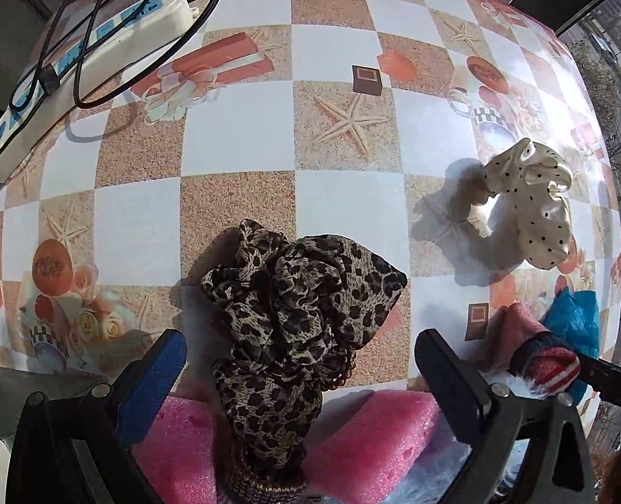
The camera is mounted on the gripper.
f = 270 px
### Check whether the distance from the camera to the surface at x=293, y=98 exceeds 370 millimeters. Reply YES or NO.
NO

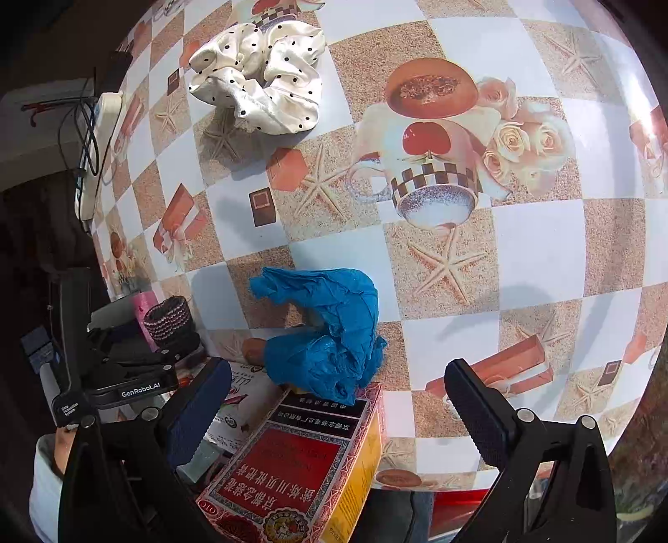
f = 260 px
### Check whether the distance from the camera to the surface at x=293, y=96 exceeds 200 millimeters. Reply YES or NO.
NO

